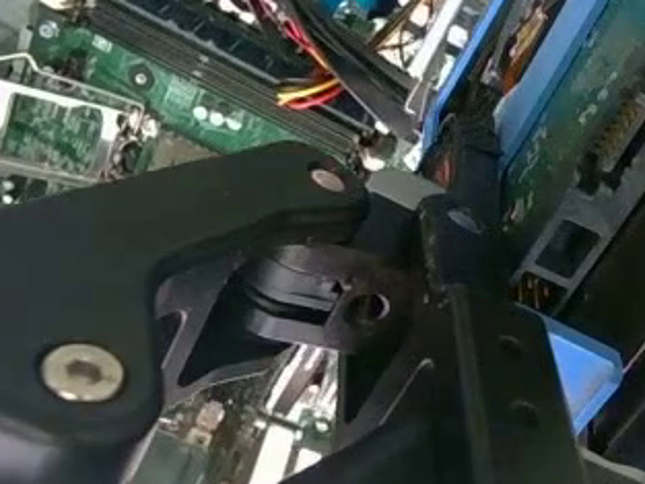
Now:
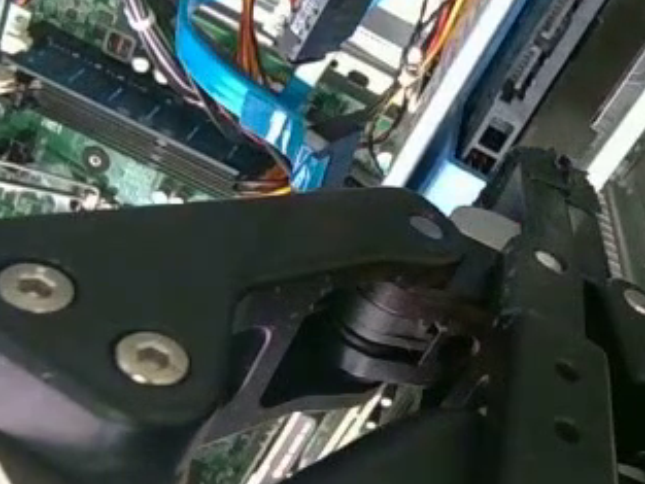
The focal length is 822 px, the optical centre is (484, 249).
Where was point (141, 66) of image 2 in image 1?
out of view
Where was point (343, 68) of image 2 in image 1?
out of view
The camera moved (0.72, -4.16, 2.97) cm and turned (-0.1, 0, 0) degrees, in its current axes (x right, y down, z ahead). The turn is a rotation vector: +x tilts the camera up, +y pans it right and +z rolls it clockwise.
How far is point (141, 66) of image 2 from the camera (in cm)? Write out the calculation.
In image 1: out of view, so can't triangulate
Depth ~ 31.1 cm
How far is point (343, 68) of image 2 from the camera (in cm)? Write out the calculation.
In image 1: out of view, so can't triangulate
Depth ~ 33.2 cm
